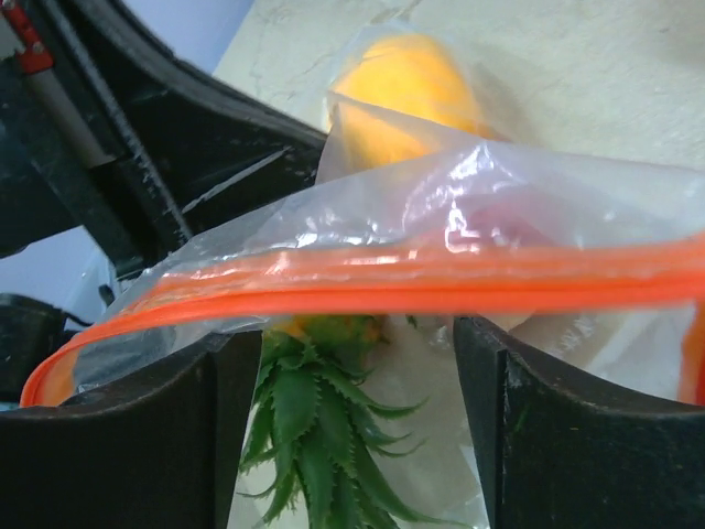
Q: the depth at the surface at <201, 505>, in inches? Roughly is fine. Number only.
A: 4
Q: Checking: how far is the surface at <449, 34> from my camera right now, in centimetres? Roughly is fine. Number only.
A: 27
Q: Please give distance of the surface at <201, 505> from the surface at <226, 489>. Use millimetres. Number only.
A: 19
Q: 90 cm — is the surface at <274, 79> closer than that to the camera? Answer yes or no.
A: yes
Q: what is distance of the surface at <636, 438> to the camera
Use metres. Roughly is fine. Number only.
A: 0.05
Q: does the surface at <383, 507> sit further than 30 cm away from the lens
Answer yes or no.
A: no
